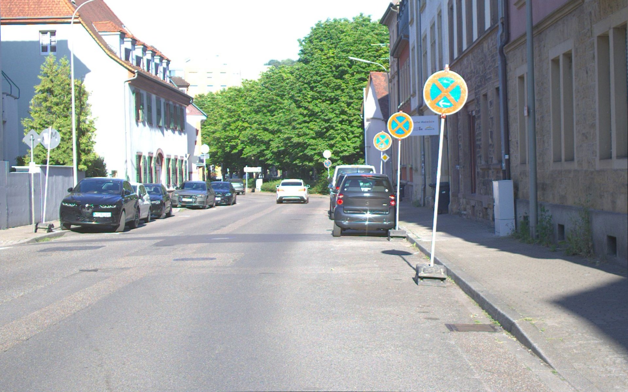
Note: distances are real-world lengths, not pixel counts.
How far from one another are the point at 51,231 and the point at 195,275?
555 inches

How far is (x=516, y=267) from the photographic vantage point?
1668 cm

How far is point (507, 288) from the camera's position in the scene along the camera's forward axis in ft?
46.8

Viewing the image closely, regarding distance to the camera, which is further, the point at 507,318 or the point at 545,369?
the point at 507,318

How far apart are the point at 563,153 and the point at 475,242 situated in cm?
274

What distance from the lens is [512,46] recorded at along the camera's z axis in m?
24.9

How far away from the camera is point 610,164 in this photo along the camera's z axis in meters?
16.7

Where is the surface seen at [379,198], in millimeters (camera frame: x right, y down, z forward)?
(1632, 156, 26849)

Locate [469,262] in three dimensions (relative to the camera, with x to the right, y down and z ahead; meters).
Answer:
(2.47, 1.10, 17.61)

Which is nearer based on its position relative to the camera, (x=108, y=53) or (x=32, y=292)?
(x=32, y=292)

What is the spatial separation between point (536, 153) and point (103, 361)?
14.5 meters

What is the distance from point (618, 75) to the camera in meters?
16.7

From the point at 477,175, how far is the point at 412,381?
25317mm

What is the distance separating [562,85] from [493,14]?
9.29 meters

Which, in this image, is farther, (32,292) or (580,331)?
(32,292)

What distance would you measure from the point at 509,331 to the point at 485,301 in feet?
6.99

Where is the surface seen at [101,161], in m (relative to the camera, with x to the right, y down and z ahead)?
(-8.64, -1.26, 45.96)

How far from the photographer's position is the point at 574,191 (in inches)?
759

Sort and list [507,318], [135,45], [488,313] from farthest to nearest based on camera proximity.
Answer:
[135,45], [488,313], [507,318]

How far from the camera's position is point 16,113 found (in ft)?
148

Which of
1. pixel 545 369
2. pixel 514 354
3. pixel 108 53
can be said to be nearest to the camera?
pixel 545 369

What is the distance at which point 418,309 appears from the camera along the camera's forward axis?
43.4 ft

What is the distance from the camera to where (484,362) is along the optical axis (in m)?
9.66
